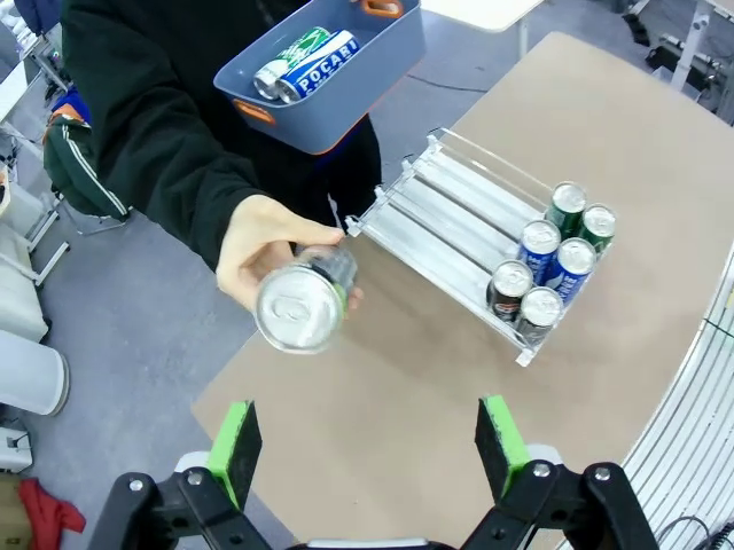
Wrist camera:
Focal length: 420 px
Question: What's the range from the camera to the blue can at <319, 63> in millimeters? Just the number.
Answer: 517

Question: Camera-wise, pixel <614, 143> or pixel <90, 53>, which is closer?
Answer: pixel <90, 53>

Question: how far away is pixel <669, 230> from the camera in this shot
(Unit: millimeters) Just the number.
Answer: 596

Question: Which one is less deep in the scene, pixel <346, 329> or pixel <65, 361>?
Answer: pixel <346, 329>

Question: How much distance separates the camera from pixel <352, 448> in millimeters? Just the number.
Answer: 589

